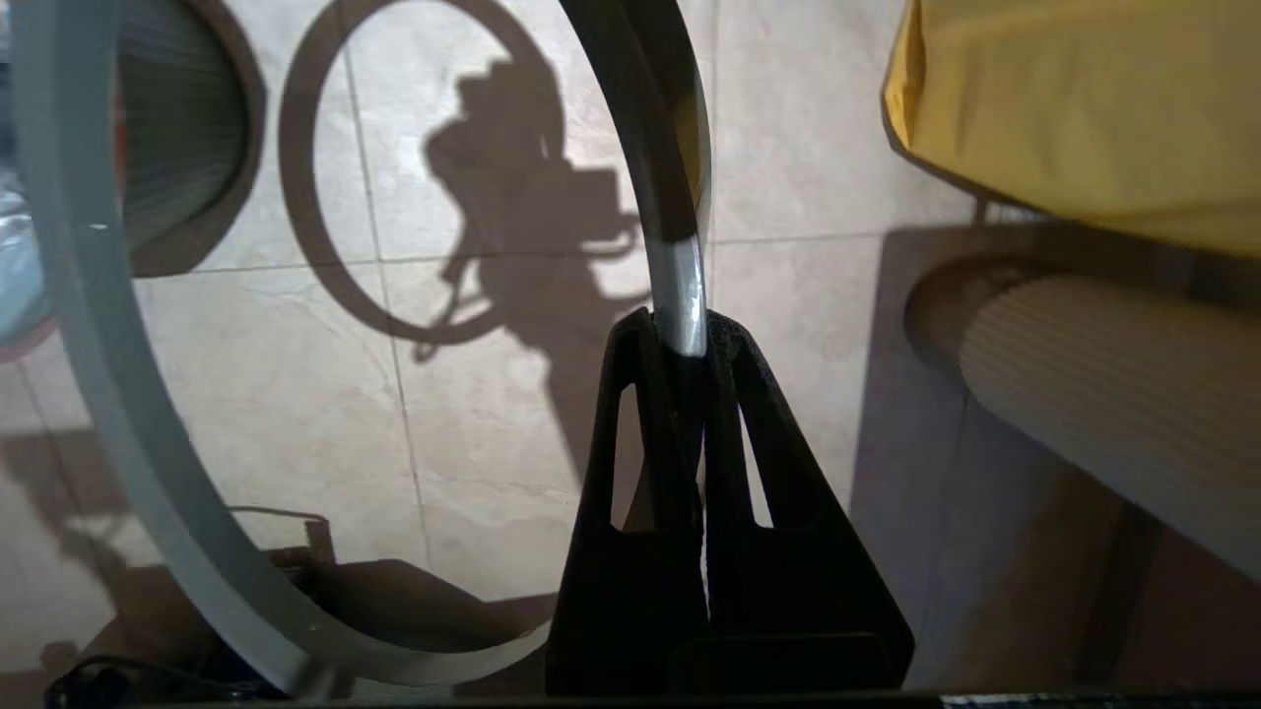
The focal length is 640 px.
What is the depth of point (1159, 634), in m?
0.834
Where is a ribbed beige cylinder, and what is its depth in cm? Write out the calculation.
Pixel: (1102, 394)
Opposite edges: (1098, 479), (1207, 307)
Apparent span = sqrt((1207 - 1098)^2 + (479 - 307)^2) = 204 px
Actual span ≈ 14.3 cm
Depth = focal length * actual span / apparent span = 640 * 14.3 / 204 = 44.9 cm
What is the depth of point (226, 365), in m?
0.575
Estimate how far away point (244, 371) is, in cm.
57.9
